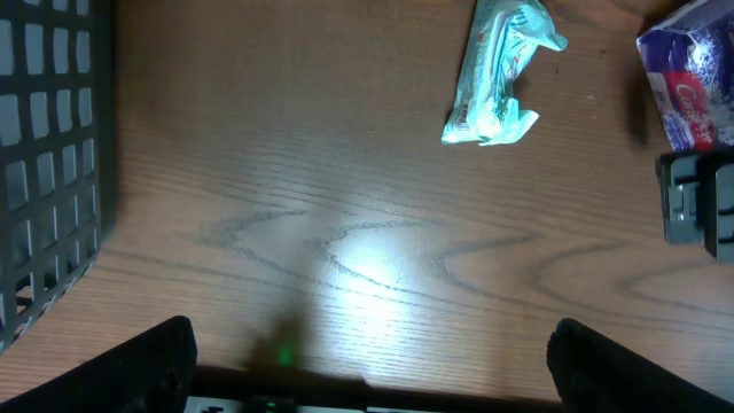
Query: Which way should you move, and how far in each direction, so you point directly at the package at (x=686, y=46)? Answer in a sentence.
Result: The in-plane displacement between the gripper axis and the package at (x=686, y=46) amounts to 21.7 cm to the right and 6.0 cm up.
Query: Project the fingertip-to-package at (x=686, y=46) vector onto the approach axis: how long is it? Answer in a sentence.
Result: Measured along the approach axis, the fingertips are short of the package at (x=686, y=46) by 20.6 cm.
Query: Give the fingertip-relative position of the teal packet at (x=513, y=28), gripper frame. Answer in a sentence.
Result: The fingertips will meet the teal packet at (x=513, y=28) after a gripper-frame move of 9.5 cm to the right, 7.1 cm up and 20.3 cm forward.
